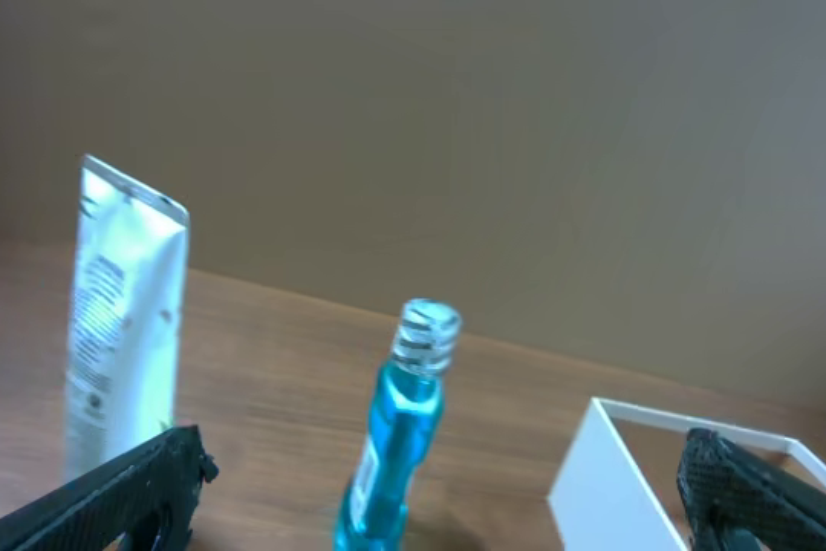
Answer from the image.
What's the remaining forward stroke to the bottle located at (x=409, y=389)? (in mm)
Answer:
137
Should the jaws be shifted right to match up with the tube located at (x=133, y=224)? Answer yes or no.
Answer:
No.
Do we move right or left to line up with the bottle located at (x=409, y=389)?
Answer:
left
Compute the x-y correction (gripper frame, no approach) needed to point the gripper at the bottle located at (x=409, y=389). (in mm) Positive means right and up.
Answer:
-17, -96
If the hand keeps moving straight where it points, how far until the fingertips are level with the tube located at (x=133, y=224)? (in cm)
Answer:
13.2
